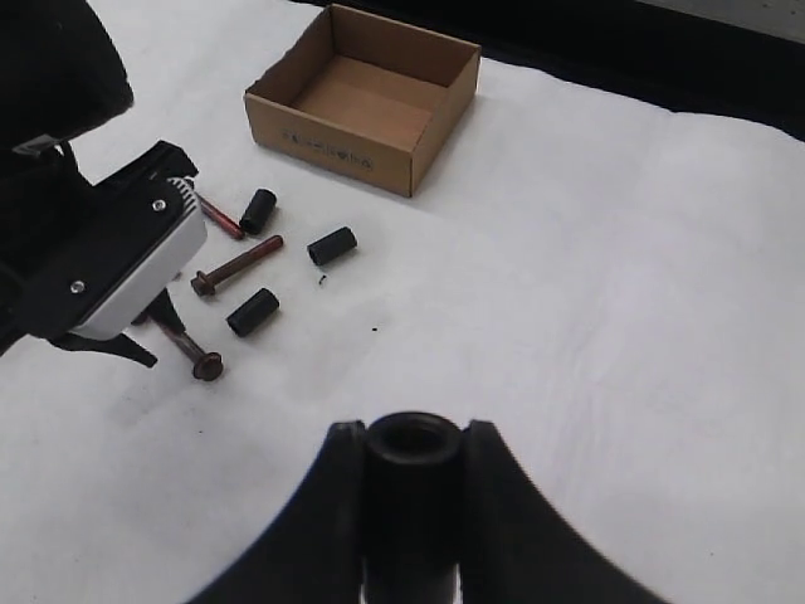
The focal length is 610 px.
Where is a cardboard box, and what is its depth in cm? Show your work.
Position in the image: (333, 150)
Edges: (276, 63), (456, 126)
Span in the image = sqrt((456 - 276)^2 + (126 - 63)^2) = 191 px
Physical span: about 15.8 cm
Distance = focal length * physical span / span in the image = 610 * 15.8 / 191 = 50.5 cm
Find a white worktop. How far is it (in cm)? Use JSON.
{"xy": [629, 252], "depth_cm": 45.0}
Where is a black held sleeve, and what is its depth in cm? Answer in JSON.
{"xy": [411, 469], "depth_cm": 9.8}
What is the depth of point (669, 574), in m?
0.340
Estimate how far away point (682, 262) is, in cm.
44.6
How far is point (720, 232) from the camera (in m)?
0.459
